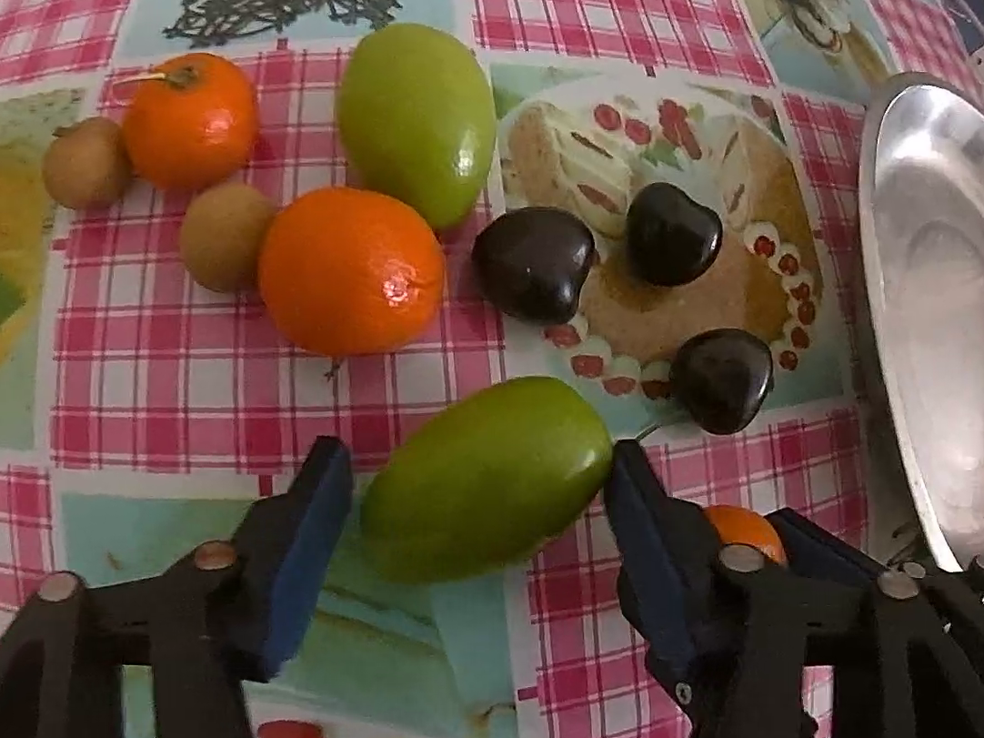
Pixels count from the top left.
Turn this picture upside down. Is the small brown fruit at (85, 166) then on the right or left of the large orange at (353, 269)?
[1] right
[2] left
1
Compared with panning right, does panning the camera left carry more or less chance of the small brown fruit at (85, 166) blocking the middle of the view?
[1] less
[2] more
2
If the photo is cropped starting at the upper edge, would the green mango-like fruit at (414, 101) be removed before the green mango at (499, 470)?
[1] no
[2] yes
2
